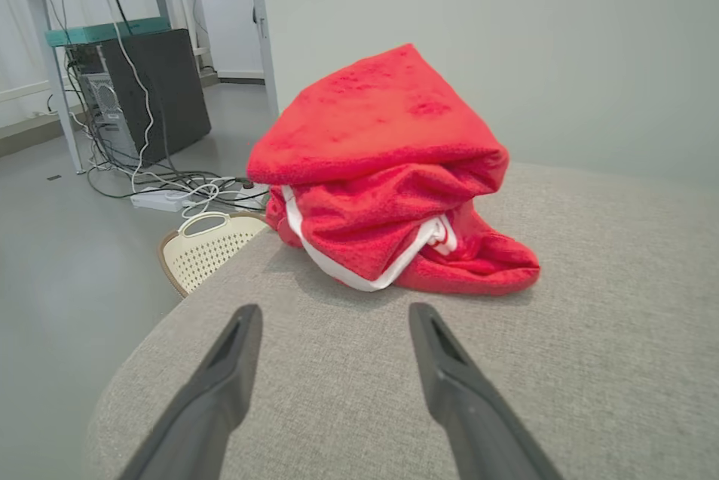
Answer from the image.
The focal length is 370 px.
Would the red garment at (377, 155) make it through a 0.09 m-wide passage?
No
